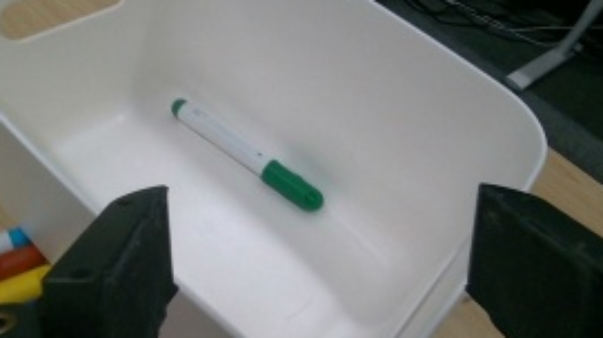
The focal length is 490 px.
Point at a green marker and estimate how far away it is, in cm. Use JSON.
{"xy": [279, 176], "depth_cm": 33.5}
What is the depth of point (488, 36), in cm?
187.3
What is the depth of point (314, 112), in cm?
31.7
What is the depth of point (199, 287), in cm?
29.1
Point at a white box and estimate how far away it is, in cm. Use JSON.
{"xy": [317, 296], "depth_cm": 30.4}
